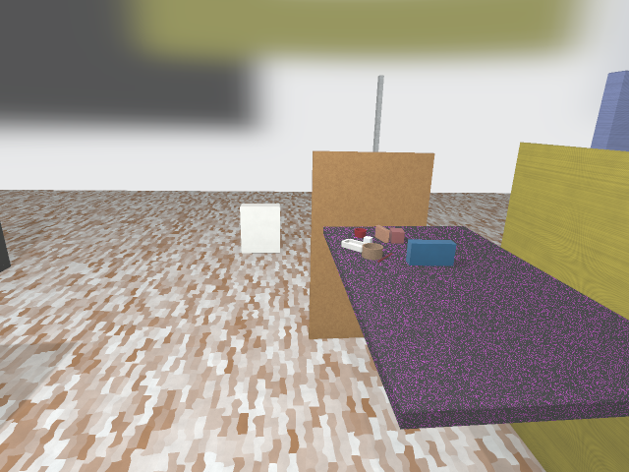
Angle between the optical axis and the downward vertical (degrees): 73
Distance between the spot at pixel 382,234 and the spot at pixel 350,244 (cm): 13
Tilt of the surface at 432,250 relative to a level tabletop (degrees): 90
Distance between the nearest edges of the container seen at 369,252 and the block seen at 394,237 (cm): 11
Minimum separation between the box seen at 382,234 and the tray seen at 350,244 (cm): 8
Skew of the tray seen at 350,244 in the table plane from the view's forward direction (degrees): 50
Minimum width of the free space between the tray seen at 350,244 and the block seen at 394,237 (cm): 9
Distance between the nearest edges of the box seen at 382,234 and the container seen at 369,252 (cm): 10
